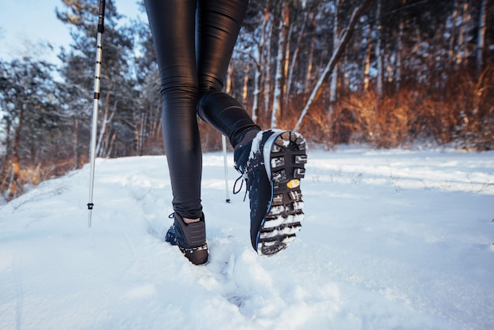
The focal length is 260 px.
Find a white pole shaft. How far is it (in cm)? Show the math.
Position in the image: (94, 125)
Edges: (89, 226), (100, 32)
Size in the image = √((100 − 89)² + (226 − 32)²) = 194 px
Physical size ≈ 72.9 cm
Distance = focal length × physical size / size in the image = 260 × 72.9 / 194 = 97.7 cm
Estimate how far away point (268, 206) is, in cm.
58.2
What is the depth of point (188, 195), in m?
0.694
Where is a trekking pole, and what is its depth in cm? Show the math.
Position in the image: (226, 166)
Edges: (223, 135), (228, 202)
Size in the image = √((228 − 223)² + (202 − 135)²) = 67 px
Physical size ≈ 30.4 cm
Distance = focal length × physical size / size in the image = 260 × 30.4 / 67 = 118.0 cm
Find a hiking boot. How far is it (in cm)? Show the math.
Position in the image: (273, 186)
Edges: (273, 129), (273, 253)
Size in the image = 253 − 129 = 124 px
Physical size ≈ 27.7 cm
Distance = focal length × physical size / size in the image = 260 × 27.7 / 124 = 58.1 cm
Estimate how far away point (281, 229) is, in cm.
59.4
